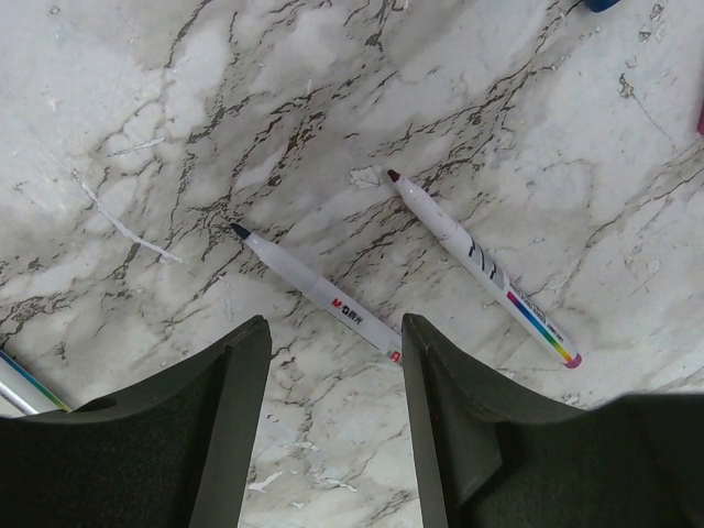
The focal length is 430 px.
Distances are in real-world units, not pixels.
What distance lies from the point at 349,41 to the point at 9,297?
0.470ft

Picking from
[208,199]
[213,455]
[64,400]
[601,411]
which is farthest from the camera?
[64,400]

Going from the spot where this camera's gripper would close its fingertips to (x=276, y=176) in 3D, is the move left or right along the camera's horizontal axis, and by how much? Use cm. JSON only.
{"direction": "left", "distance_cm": 2.0}

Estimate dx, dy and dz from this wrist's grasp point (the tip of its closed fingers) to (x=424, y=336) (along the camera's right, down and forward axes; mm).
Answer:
(26, 0, -30)

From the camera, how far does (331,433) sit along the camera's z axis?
204mm

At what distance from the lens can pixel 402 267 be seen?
170mm

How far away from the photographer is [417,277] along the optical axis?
174mm

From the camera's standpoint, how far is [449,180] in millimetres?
157

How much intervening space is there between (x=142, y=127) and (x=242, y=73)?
1.38 inches

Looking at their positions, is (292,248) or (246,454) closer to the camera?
(246,454)

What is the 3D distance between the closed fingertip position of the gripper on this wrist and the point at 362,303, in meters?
0.027

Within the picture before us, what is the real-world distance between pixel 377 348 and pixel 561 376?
0.343ft

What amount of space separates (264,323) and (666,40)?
16.7 cm

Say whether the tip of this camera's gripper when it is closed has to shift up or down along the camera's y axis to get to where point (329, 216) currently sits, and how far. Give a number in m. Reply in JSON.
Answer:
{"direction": "up", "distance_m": 0.038}

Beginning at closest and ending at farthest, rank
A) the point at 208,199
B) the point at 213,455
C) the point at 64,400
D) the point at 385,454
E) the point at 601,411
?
the point at 601,411 < the point at 213,455 < the point at 208,199 < the point at 64,400 < the point at 385,454

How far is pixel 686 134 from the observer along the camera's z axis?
16.6cm

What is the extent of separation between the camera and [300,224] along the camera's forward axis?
6.11 inches

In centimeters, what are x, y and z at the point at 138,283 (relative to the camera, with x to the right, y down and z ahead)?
(-7.8, 0.5, 15.4)

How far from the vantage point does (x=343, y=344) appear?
18.2 centimetres

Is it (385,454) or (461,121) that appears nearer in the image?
(461,121)

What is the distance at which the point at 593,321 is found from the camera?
202 mm

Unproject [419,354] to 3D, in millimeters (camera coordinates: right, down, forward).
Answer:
(16, 22, 112)

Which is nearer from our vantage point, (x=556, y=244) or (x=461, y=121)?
(x=461, y=121)

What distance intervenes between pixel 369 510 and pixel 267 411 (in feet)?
0.308

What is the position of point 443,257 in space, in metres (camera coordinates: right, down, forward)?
(0.035, -0.005, 0.172)

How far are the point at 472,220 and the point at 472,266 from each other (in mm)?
18

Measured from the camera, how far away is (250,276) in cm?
16.0
